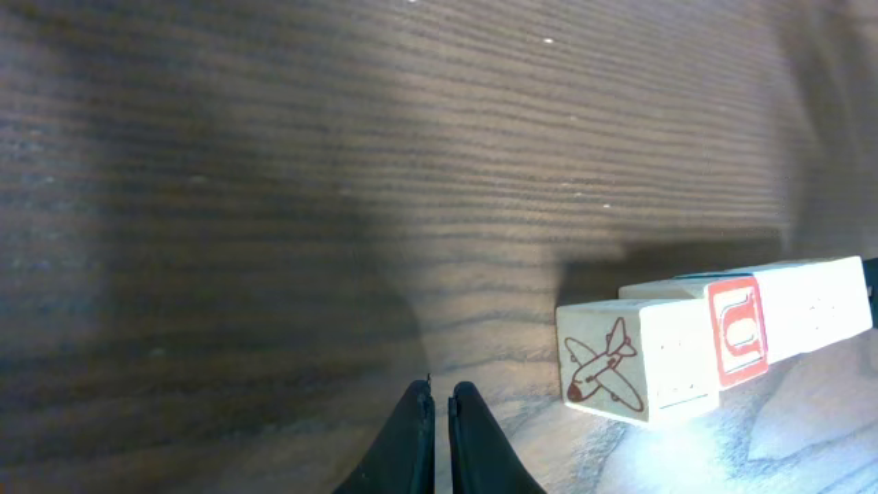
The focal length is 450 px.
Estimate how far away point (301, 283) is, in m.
0.098
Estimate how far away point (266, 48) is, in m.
0.100
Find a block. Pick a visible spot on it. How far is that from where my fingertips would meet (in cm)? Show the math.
Where the fingertips would meet: pixel (438, 405), depth ≈ 9.5 cm
Block: pixel (635, 345), depth ≈ 11.1 cm
Forward = object depth − fingertip depth = 11.1 − 9.5 = 1.6 cm
Right of the fingertips ≈ 4.9 cm
Down from the fingertips ≈ -0.9 cm
Total distance = √(forward² + right² + down²) = √(1.6² + 4.9² + (-0.9)²) = 5.2 cm
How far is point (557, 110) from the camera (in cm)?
14.7
